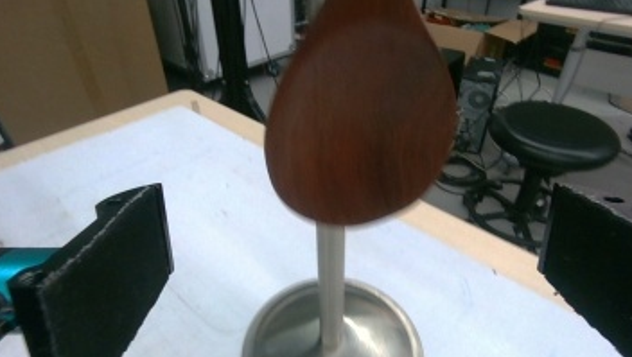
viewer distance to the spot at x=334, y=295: 10.6 in.
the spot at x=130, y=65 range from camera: 74.0 in.
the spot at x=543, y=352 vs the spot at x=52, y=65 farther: The spot at x=52, y=65.
